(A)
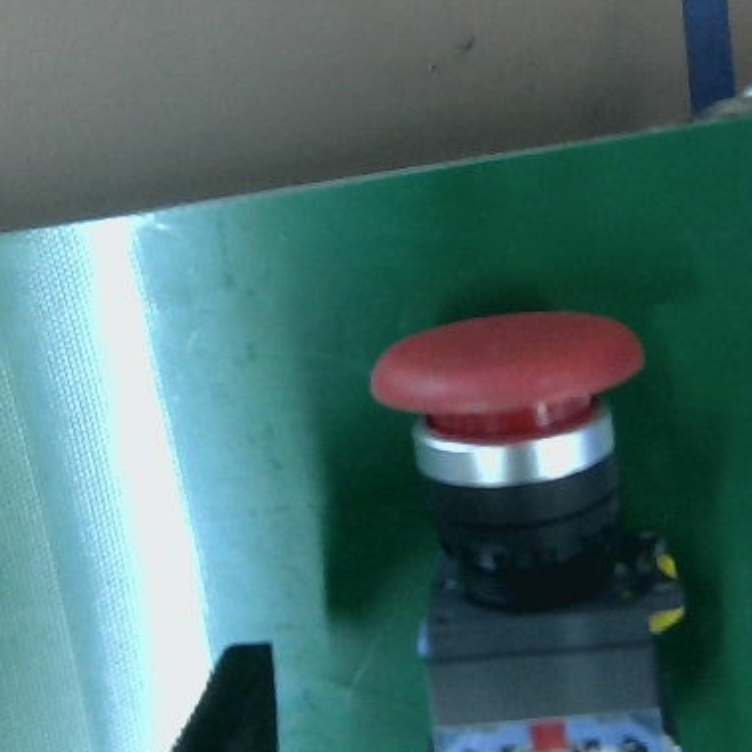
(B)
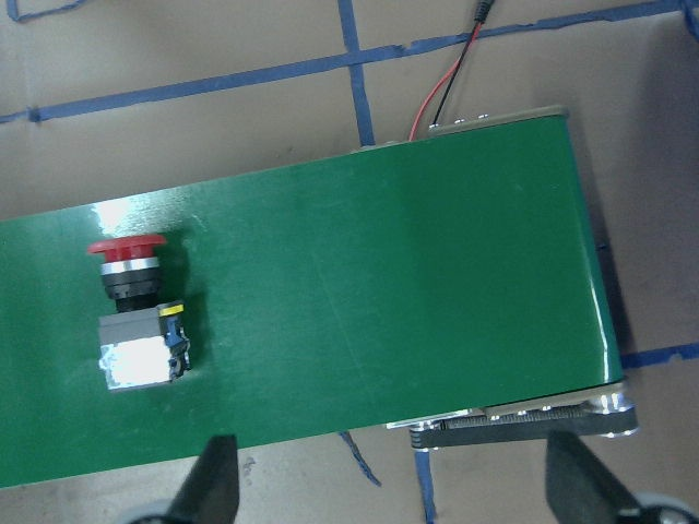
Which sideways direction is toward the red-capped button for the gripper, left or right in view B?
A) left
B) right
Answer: A
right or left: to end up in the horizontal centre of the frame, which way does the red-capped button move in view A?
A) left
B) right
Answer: A
